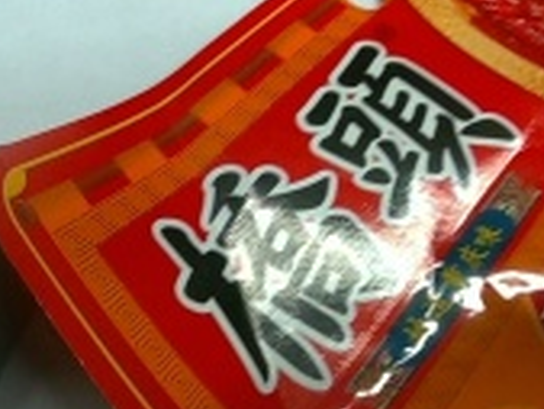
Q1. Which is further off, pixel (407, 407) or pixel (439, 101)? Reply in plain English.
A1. Farther: pixel (439, 101)

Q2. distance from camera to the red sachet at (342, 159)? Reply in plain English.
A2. The red sachet at (342, 159) sits about 11.6 cm away.

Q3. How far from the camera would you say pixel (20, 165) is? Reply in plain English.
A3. Maybe 9.3 cm.

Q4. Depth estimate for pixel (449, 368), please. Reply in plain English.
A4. It's 10.2 cm away.

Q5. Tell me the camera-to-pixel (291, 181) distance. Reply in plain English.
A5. 11.2 cm, roughly.

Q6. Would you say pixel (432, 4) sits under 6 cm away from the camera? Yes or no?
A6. No.

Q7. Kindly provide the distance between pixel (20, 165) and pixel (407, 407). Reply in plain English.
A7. Around 6.3 cm, point to point.

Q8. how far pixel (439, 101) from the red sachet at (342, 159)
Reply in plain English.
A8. I get 2.4 cm.

